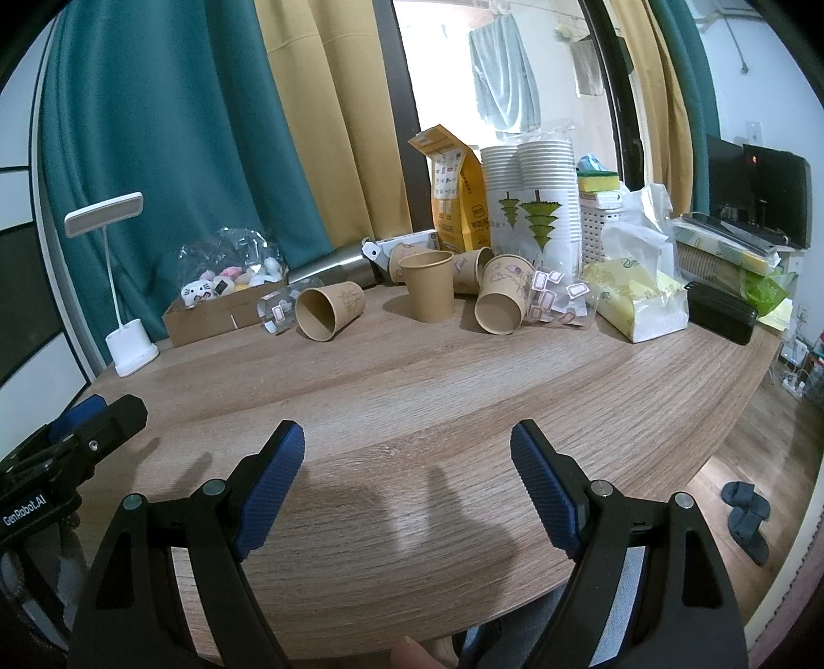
- quick one: x, y, z of the upright paper cup from the camera in centimeters? axes x right, y down, z forward.
= (2.4, -6.2, 37.3)
